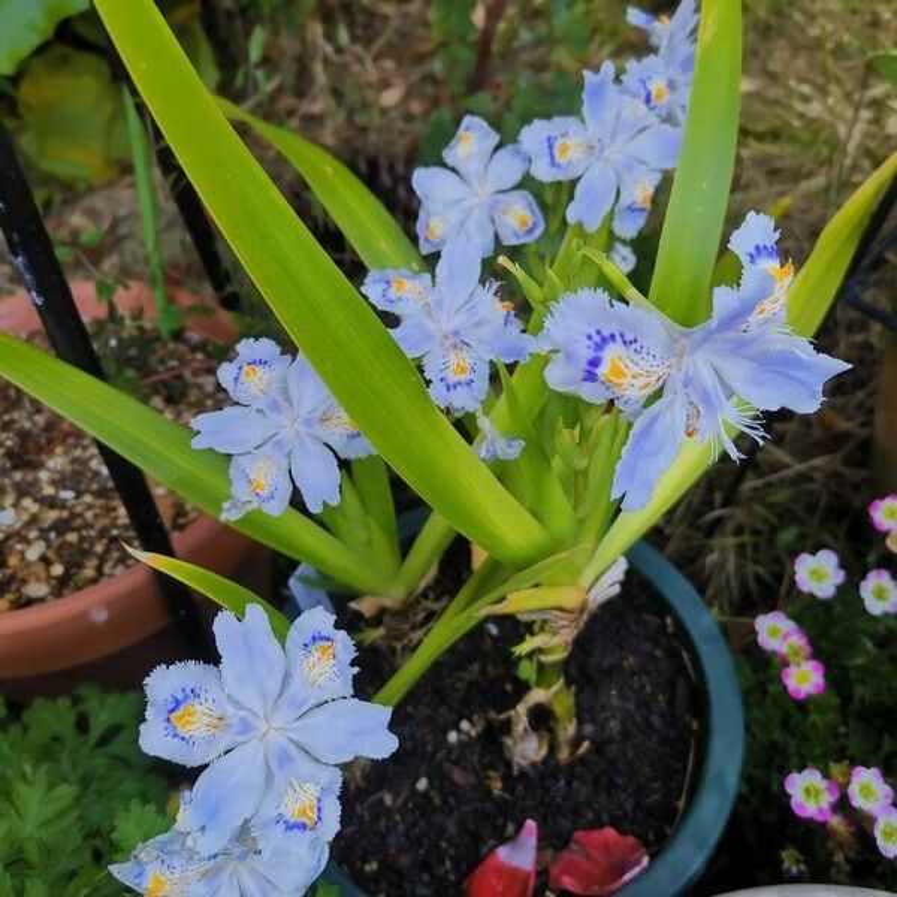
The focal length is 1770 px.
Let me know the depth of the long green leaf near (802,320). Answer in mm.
487 millimetres.
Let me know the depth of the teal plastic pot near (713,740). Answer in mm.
522 millimetres.
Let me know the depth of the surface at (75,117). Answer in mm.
769 millimetres.
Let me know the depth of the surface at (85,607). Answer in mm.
554 millimetres.
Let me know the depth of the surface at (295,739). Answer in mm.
429 millimetres.
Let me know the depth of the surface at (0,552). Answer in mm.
585 millimetres.
